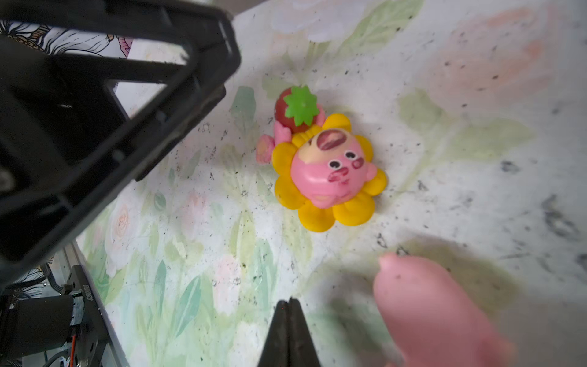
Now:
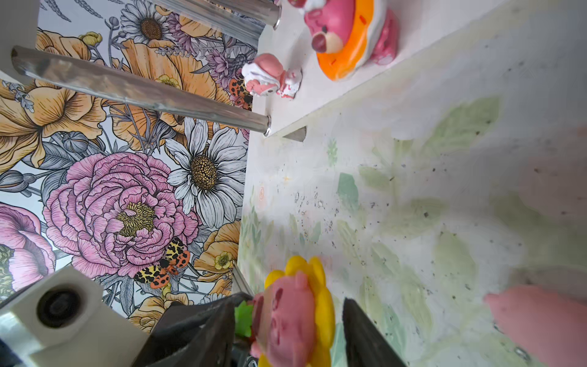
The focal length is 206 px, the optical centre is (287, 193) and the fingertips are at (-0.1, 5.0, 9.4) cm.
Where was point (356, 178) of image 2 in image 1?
[257, 92]
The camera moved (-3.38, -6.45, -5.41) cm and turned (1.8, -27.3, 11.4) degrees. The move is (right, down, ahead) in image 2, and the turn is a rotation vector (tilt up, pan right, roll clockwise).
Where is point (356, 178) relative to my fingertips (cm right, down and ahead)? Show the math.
In image 1: (257, 92)
Lens distortion: small
With the camera's turn undone = (257, 92) rotated by (-1.8, 27.3, -11.4) degrees = (337, 96)
Shift in y = 96 − 178 = -82 px
Pixels from centre = 96 − 193 = -97 px
Depth = (focal length × move down − pixels from centre × move ahead) ÷ shift = (206 × (-6.45) − (-97) × (-5.41)) ÷ (-82) = (-1328.7 − 524.77) ÷ (-82) = -1853.47 ÷ (-82) = 22.6 cm
Right of the camera ≈ 7.6 cm
Down from the camera ≈ -1.5 cm
From the fingertips = (right, down, depth) − fingertips = (7.6, -1.5, 22.6) − (-0.1, 5.0, 9.4) = (7.7, -6.5, 13.2) cm
If I closed now, would that point be between the fingertips? no
